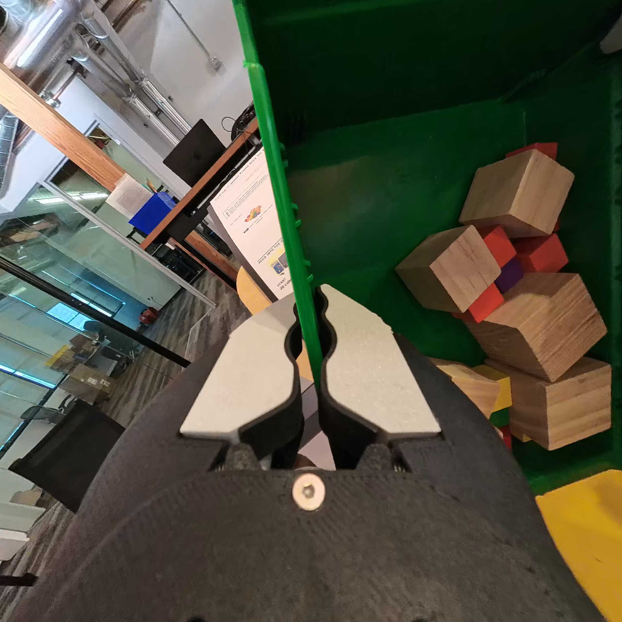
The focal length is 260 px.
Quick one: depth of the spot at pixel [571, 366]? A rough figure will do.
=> 18 centimetres
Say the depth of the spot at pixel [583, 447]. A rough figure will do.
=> 19 centimetres
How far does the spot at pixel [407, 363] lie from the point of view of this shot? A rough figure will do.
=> 8 centimetres
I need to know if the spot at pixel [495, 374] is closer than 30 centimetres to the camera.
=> Yes
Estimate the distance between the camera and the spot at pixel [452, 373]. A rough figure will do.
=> 17 centimetres
